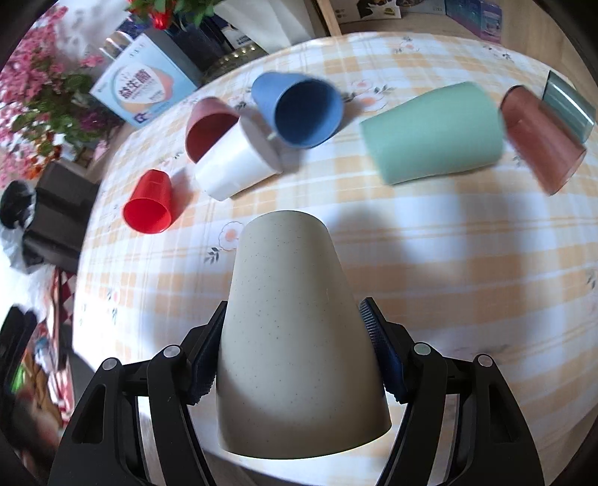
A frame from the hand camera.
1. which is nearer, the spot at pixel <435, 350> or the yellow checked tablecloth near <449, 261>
the spot at pixel <435, 350>
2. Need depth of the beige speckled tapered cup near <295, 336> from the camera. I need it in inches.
~2.8 in
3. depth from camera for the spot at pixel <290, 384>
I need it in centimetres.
~6.0 cm
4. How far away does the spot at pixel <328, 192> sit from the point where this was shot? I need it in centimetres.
~19.6 cm
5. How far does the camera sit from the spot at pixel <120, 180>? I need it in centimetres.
~39.4 cm
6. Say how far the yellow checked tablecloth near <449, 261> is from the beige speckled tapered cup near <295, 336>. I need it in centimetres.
~13.7 cm
